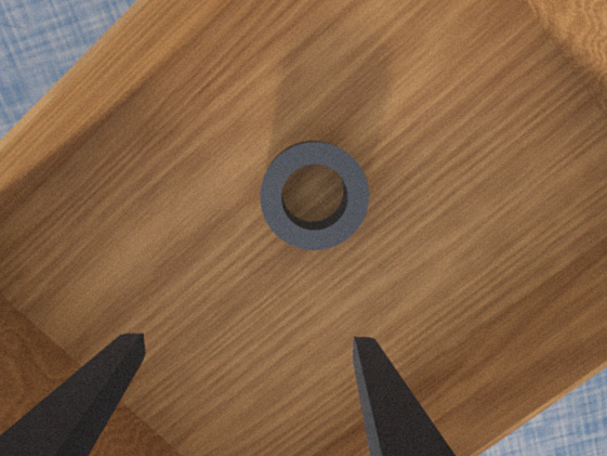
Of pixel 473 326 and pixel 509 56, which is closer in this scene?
pixel 509 56

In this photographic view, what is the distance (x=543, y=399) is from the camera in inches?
7.31

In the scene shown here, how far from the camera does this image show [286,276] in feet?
0.775

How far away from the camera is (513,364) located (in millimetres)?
211

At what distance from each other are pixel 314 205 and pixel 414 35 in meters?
0.095

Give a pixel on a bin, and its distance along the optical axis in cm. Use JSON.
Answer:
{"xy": [262, 325], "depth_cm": 24.3}

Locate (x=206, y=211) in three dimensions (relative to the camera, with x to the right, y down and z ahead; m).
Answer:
(-0.051, -0.009, 0.226)

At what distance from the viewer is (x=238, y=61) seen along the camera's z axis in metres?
0.209

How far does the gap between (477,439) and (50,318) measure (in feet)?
0.743

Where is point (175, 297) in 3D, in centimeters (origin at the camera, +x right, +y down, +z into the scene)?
(-7.0, 3.8, 23.7)

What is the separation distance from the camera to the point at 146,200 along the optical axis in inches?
8.83

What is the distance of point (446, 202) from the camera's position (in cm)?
22.9

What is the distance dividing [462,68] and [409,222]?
8.0cm

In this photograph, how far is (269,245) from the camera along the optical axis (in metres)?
0.232

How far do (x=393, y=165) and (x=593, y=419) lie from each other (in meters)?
0.205

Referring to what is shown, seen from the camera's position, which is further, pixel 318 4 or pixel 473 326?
pixel 473 326

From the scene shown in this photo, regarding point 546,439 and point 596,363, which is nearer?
point 596,363

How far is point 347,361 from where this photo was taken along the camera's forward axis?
25.0 cm
